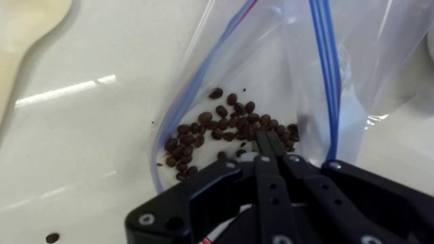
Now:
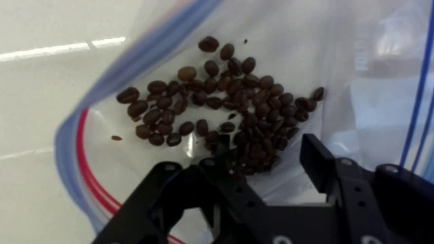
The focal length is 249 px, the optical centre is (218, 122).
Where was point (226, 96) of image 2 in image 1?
[237, 130]
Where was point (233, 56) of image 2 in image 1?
[237, 101]
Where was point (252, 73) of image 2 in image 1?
[253, 112]
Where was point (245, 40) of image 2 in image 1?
[244, 89]
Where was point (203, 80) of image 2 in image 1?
[218, 121]
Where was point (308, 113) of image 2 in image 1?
[299, 134]
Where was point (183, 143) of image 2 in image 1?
hidden
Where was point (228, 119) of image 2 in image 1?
[240, 147]
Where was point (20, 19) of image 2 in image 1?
[90, 95]
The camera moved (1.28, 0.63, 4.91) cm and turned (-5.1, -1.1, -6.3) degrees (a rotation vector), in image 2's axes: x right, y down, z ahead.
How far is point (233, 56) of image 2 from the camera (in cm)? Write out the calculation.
Match in image 1: (237, 101)
Lens distortion: small
Corrected for the turn = (237, 101) rotated by (5.1, 1.1, 6.3) degrees = (245, 81)
Parallax in y = 81 - 56 = 25 px
Pixels from centre = 81 - 122 = -41 px
Depth = (focal length × move down - pixels from centre × move ahead) / parallax = (249 × 0.63 - (-41) × 4.91) / 25 = (156.87 - (-201.31)) / 25 = 358.18 / 25 = 14.3 cm
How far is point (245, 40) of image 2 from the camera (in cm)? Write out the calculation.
Match in image 1: (244, 89)
Lens distortion: small
Corrected for the turn = (244, 89) rotated by (5.1, 1.1, 6.3) degrees = (254, 69)
Parallax in y = 69 - 40 = 29 px
Pixels from centre = 69 - 122 = -53 px
Depth = (focal length × move down - pixels from centre × move ahead) / parallax = (249 × 0.63 - (-53) × 4.91) / 29 = (156.87 - (-260.23)) / 29 = 417.1 / 29 = 14.4 cm
